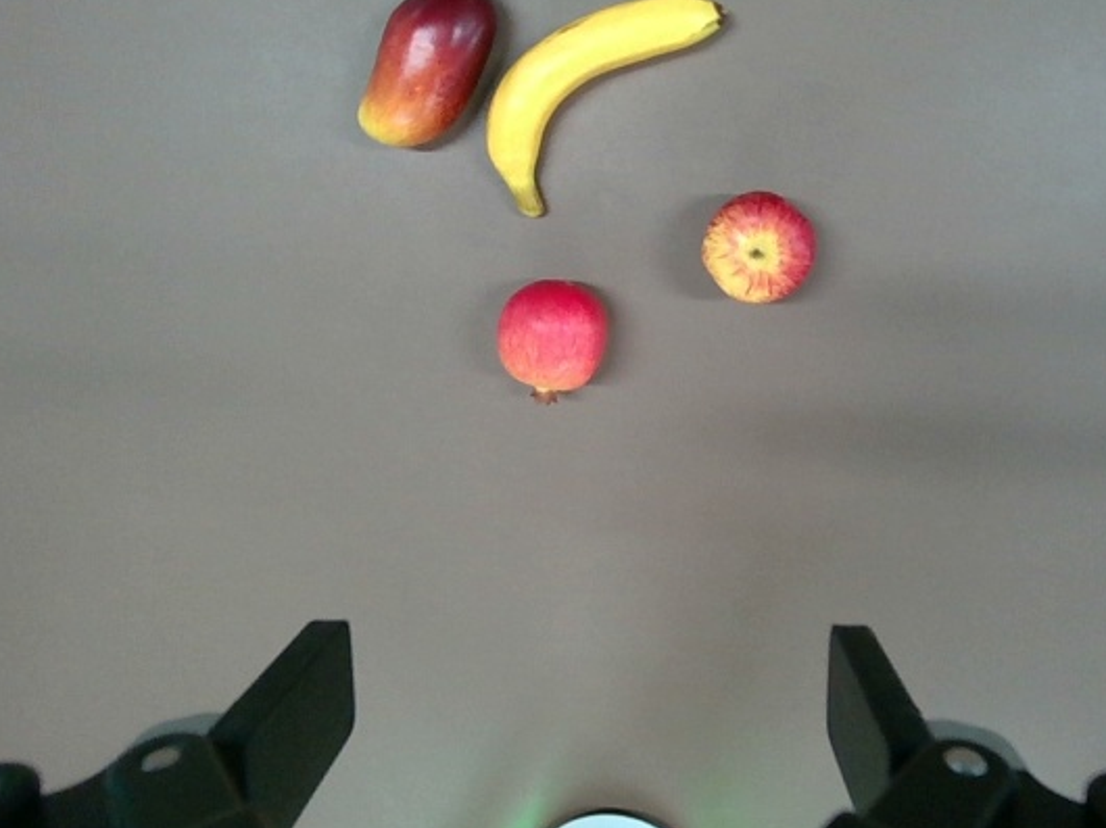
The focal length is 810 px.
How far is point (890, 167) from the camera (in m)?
0.567
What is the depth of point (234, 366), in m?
0.632
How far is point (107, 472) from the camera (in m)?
0.659
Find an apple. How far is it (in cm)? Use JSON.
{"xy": [756, 253], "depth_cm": 52.4}
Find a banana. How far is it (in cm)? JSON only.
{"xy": [637, 30], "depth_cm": 52.2}
